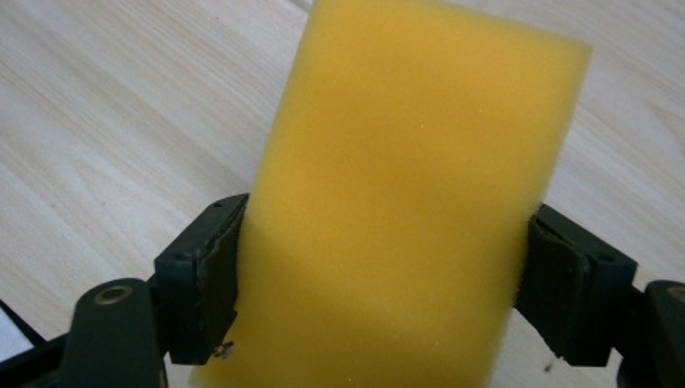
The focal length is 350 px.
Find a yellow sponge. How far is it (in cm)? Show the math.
Position in the image: (427, 109)
Endpoints: (258, 171), (522, 253)
Apparent span = √((522 - 258)² + (253 - 171)²) = 276 px
Physical span ≈ 6.6 cm
Distance from the camera = focal length × physical span / apparent span = 350 × 6.6 / 276 = 8.4 cm
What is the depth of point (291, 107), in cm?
8.4
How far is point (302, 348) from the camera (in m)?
0.083
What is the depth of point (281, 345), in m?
0.084
